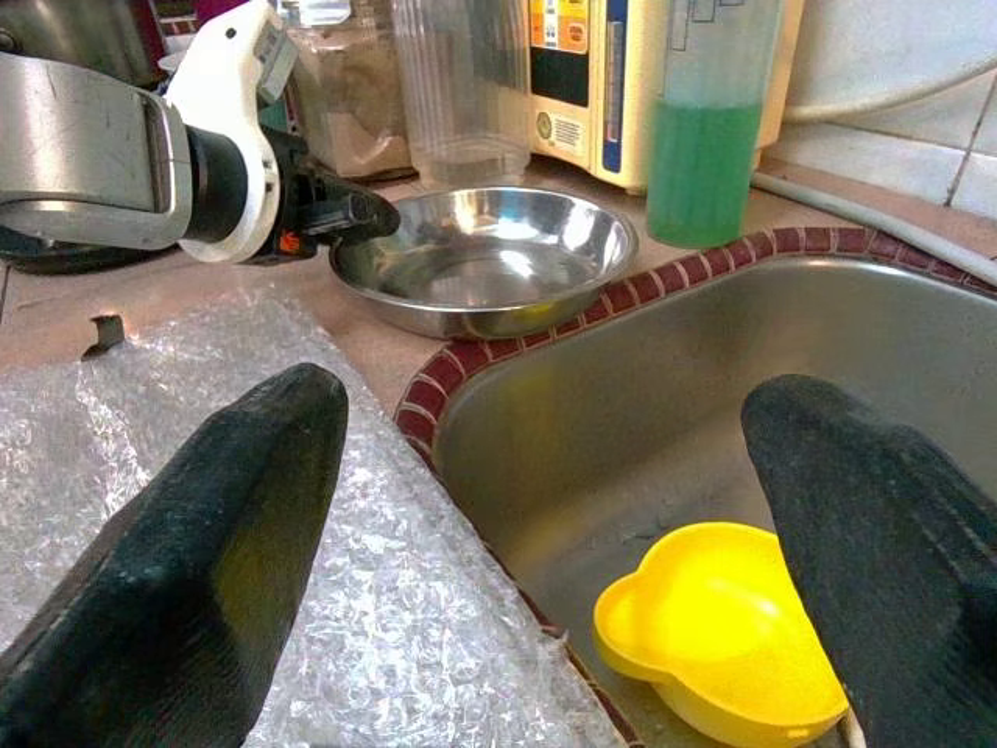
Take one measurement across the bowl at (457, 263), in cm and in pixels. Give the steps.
Physical size ≈ 15.2 cm
Endpoints: (331, 263), (630, 263)
Size in pixels = 630 - 331 = 299 px
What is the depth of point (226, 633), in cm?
6.0
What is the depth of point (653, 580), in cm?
31.9
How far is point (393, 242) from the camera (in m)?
0.372
